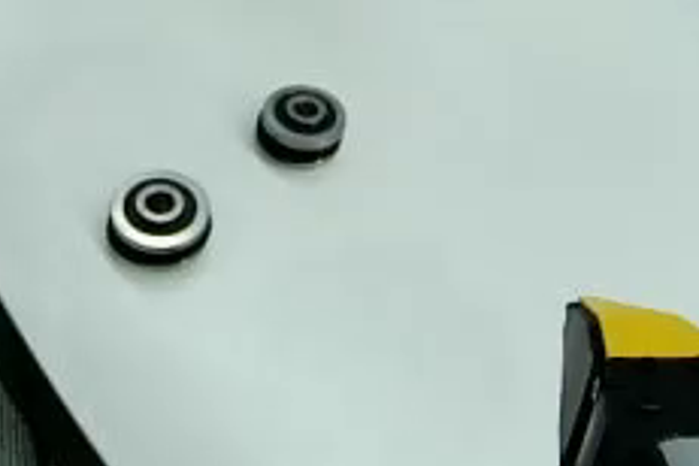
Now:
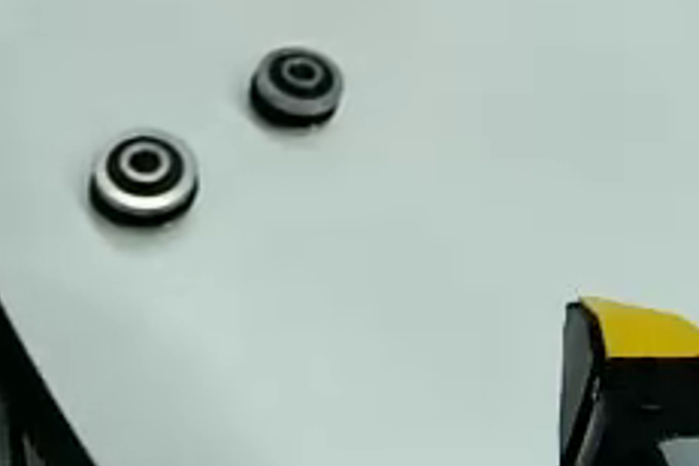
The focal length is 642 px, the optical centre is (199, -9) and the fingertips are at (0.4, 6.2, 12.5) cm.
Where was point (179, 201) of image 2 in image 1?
[194, 239]
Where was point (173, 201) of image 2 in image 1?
[188, 239]
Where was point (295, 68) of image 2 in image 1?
[299, 105]
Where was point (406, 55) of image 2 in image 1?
[405, 86]
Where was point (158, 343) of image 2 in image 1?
[180, 377]
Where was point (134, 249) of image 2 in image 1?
[152, 286]
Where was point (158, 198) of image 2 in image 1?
[174, 236]
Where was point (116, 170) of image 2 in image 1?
[132, 212]
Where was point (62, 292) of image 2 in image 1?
[84, 329]
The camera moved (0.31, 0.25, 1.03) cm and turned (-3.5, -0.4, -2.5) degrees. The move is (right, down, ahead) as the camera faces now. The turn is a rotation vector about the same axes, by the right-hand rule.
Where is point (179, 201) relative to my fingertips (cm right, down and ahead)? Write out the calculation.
In image 1: (194, 239)
Lens distortion: too large to triangulate
Depth by eye ≈ 24.1 cm
Right of the camera ≈ -0.8 cm
Down from the camera ≈ 8.2 cm
Offset = (right, down, depth) - fingertips = (-0.8, 8.2, 24.1) - (0.4, 6.2, 12.5) = (-1.2, 2.0, 11.6) cm
Would the fingertips close on that exact spot? no
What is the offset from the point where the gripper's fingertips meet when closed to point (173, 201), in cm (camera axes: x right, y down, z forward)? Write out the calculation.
In image 1: (188, 239)
Lens distortion: too large to triangulate
Depth by eye ≈ 24.0 cm
Right of the camera ≈ -1.0 cm
Down from the camera ≈ 8.1 cm
Offset = (right, down, depth) - fingertips = (-1.0, 8.1, 24.0) - (0.4, 6.2, 12.5) = (-1.4, 1.9, 11.5) cm
Would the fingertips close on that exact spot? no
